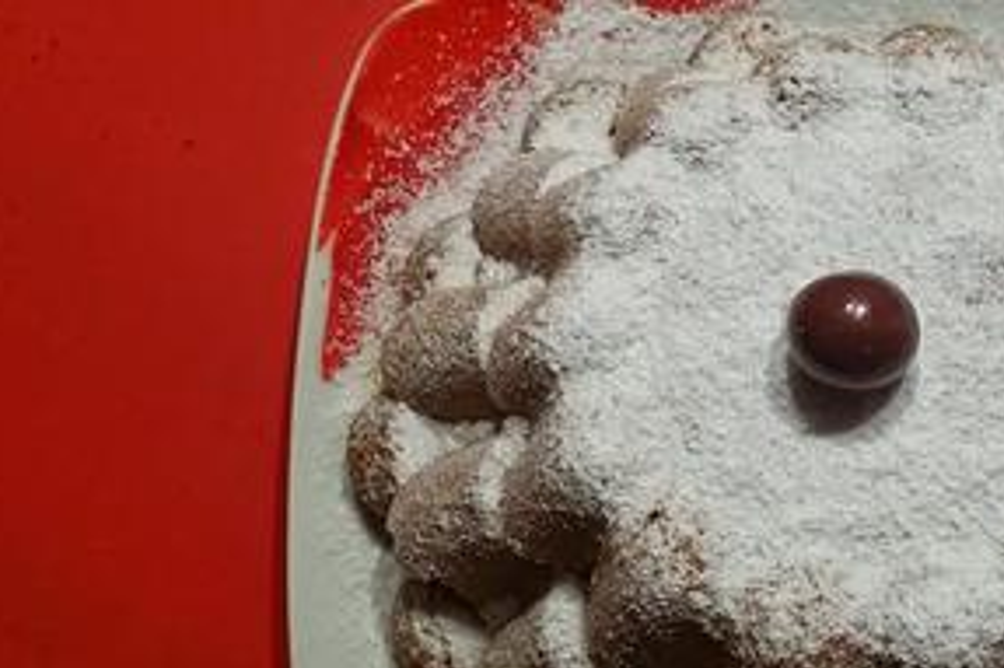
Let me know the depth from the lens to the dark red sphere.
53.7 centimeters.
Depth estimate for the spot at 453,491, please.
58.6 centimeters.
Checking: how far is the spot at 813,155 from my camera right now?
58.0 centimeters.
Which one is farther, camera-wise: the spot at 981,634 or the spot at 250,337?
The spot at 250,337.
